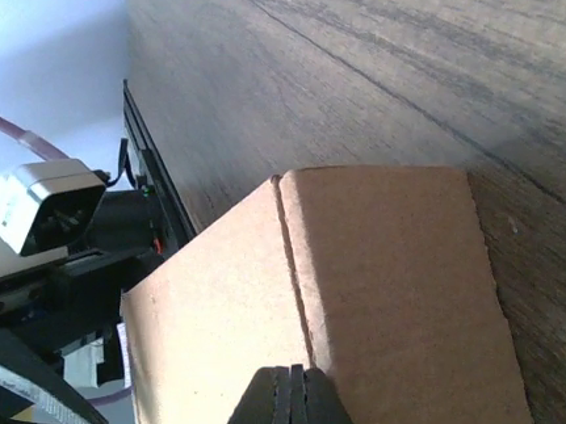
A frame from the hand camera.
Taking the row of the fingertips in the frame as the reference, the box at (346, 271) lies above it.
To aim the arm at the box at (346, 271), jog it 1.1 centimetres to the right and 1.9 centimetres up.
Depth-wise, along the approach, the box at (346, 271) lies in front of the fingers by 1.3 centimetres.
